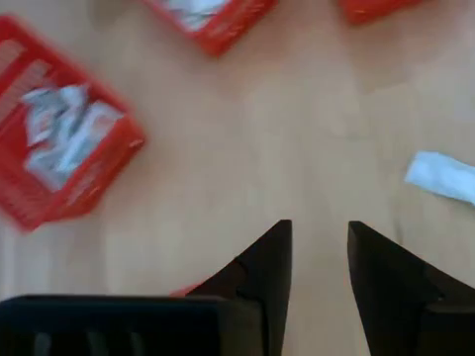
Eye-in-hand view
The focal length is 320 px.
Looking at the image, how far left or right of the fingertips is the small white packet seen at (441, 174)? Something like 12.1 centimeters to the right.
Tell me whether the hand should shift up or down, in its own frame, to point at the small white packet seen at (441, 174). Shift down.
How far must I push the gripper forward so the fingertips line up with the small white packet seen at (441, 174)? 15.4 centimeters forward.
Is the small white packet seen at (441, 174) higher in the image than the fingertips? Yes.
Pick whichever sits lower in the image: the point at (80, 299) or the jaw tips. The point at (80, 299) is lower in the image.
